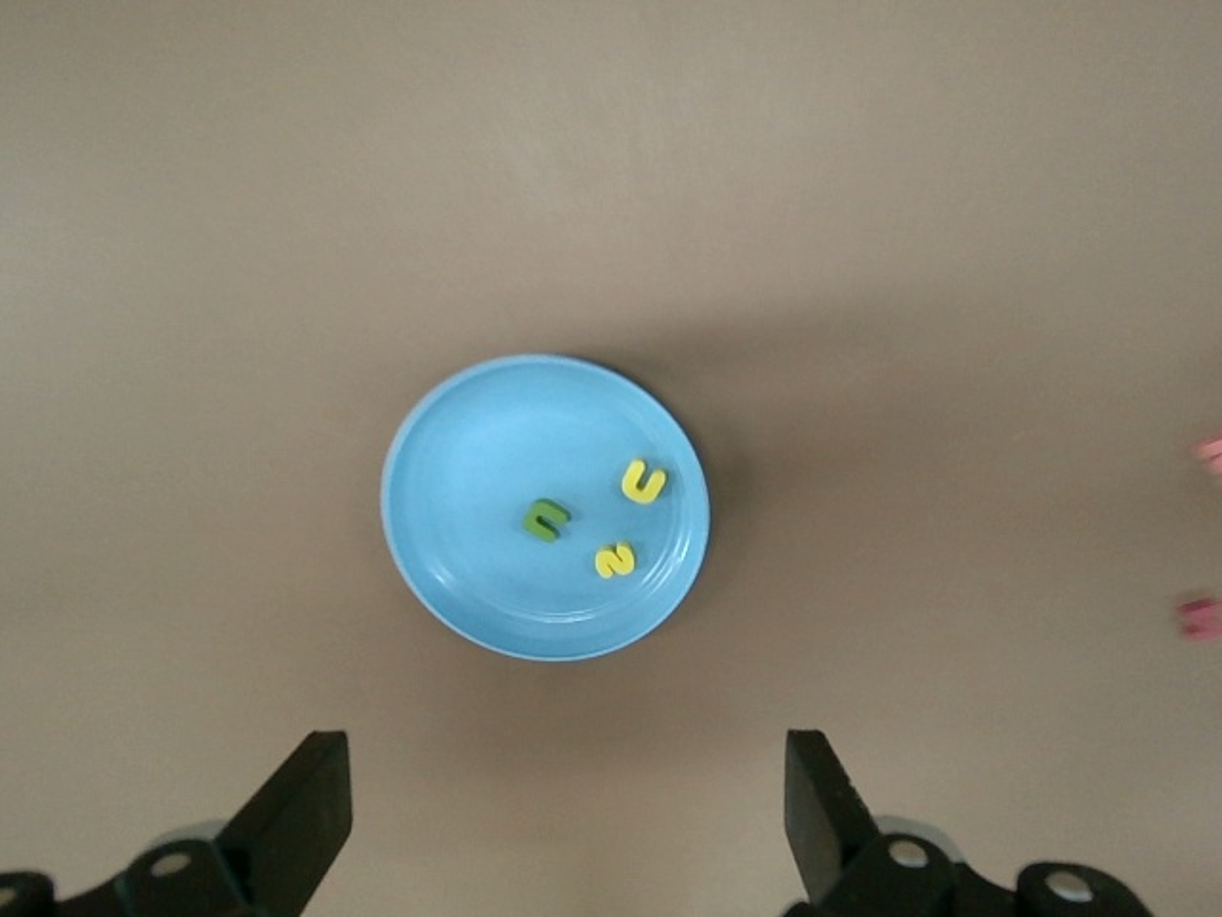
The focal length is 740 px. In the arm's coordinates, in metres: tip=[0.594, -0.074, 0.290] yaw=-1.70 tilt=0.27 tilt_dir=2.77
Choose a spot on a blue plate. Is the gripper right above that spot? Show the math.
Blue plate: at (516, 430)
Going straight down, the gripper lands at: (629, 407)
Error right in the picture ≈ -0.069 m
Error up in the picture ≈ -0.016 m
Picture right, in the arm's axes = (cos(yaw), sin(yaw)) = (cos(-1.70), sin(-1.70)) = (-0.129, -0.992)
Picture up, in the arm's axes = (-sin(yaw), cos(yaw)) = (0.992, -0.129)
Move = error right × picture right + error up × picture up = -0.069 × (-0.129, -0.992) + (-0.016) × (0.992, -0.129) = (-0.007, 0.071) m
Target = tip + move = (0.594, -0.074) + (-0.007, 0.071) = (0.587, -0.003) m
Distance to move = √((-0.007)² + 0.071²) = 0.071 m
Lined up (within 0.02 m)? 0.071 ≥ 0.02, so no
